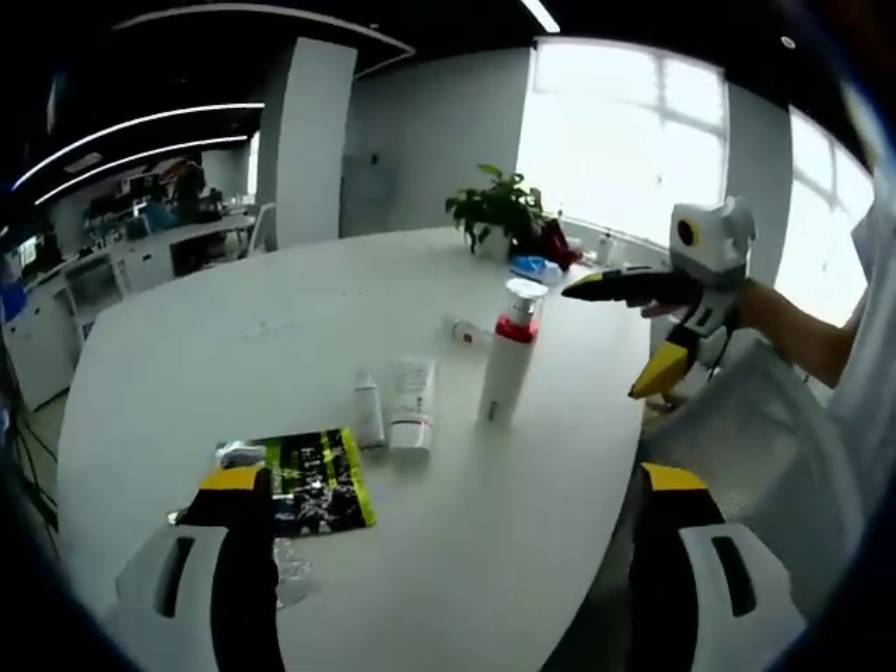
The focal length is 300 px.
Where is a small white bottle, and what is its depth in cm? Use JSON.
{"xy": [368, 412], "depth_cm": 29.4}
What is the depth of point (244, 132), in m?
3.50
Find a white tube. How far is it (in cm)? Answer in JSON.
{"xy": [415, 381], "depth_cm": 35.4}
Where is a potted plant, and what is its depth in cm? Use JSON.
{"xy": [499, 216], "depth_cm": 95.9}
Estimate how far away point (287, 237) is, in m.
2.37
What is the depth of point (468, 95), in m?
2.16
